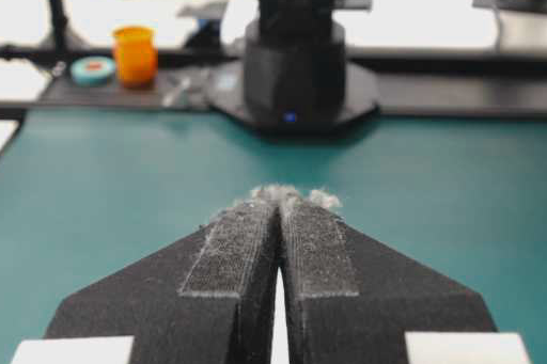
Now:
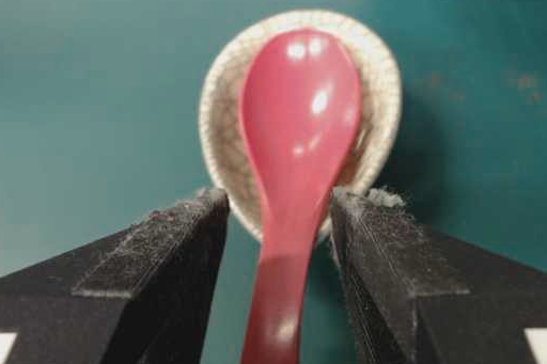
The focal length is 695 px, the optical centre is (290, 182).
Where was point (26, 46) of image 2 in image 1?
out of view
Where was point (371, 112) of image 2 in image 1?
out of view
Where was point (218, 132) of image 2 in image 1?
out of view
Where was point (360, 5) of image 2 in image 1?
out of view
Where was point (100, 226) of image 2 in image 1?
out of view
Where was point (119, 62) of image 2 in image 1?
out of view
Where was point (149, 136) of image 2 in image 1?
out of view
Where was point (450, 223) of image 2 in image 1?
out of view
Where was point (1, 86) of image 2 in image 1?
out of view
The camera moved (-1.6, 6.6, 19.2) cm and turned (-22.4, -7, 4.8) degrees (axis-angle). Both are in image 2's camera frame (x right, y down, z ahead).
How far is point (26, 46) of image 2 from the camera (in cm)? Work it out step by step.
Same point in image 1: out of view, so can't triangulate
Depth by eye ≈ 28.4 cm
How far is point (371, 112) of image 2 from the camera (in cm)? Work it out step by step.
Same point in image 1: out of view, so can't triangulate
Depth by eye ≈ 22.0 cm
